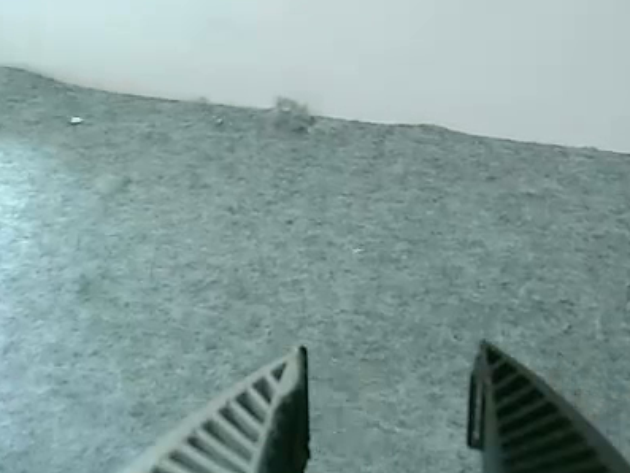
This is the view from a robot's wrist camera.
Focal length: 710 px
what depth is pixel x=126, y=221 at 43.1 centimetres
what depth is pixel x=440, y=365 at 32.3 centimetres
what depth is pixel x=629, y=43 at 42.6 centimetres
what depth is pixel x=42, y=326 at 36.2 centimetres
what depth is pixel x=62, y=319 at 36.4 centimetres
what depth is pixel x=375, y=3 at 46.3 centimetres
